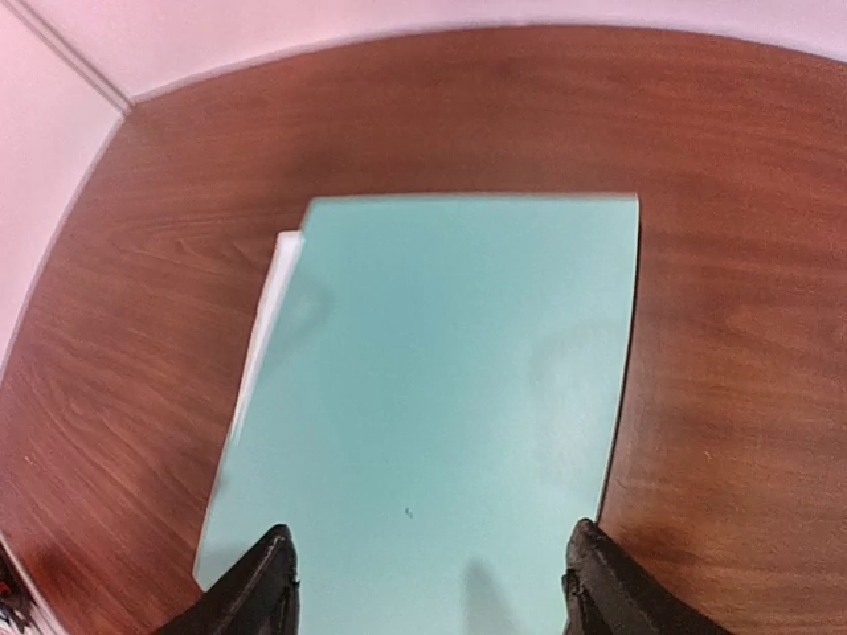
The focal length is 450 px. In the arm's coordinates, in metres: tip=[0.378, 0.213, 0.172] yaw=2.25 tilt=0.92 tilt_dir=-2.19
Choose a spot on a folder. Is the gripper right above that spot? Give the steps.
Folder: at (450, 384)
Spot straight below the gripper: (519, 525)
Error right in the image ≈ -0.033 m
Error up in the image ≈ 0.080 m
Image right, in the arm's axes = (cos(yaw), sin(yaw)) = (cos(2.25), sin(2.25)) = (-0.628, 0.778)
Image up, in the arm's axes = (-sin(yaw), cos(yaw)) = (-0.778, -0.628)
Move = error right · image right + error up · image up = -0.033 · (-0.628, 0.778) + 0.080 · (-0.778, -0.628) = (-0.042, -0.076) m
New position = tip + move = (0.378, 0.213) + (-0.042, -0.076) = (0.336, 0.137) m
Distance to move = √((-0.042)² + (-0.076)²) = 0.087 m
Lined up (within 0.02 m)? 0.087 ≥ 0.02, so no
